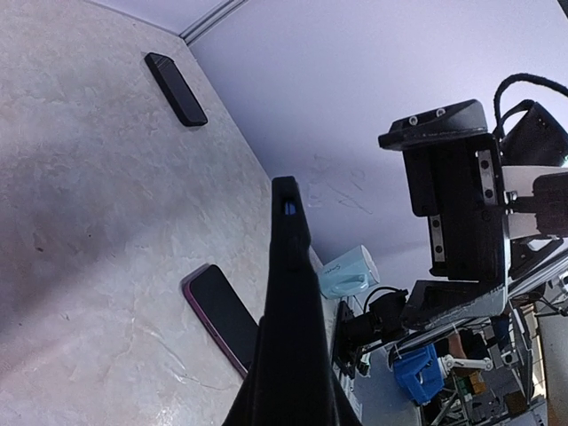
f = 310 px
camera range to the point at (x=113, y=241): 24.2 cm.
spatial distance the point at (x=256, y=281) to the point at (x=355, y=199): 39.3 cm.
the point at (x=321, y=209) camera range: 75.7 cm.
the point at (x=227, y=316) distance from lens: 31.7 cm.
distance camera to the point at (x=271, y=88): 70.9 cm.
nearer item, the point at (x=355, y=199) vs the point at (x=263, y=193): The point at (x=263, y=193).
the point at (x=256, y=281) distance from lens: 42.3 cm.
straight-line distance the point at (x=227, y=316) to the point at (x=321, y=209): 47.9 cm.
